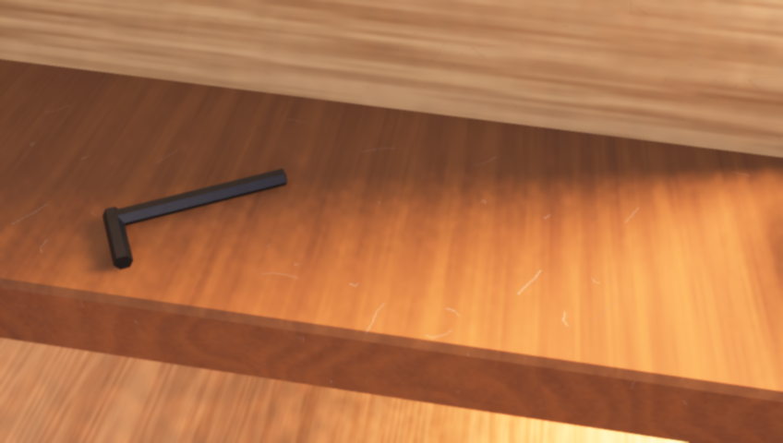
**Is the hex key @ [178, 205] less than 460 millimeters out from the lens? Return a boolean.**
True

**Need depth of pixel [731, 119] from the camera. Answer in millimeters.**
262 millimeters.

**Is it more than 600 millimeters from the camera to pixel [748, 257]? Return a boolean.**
False

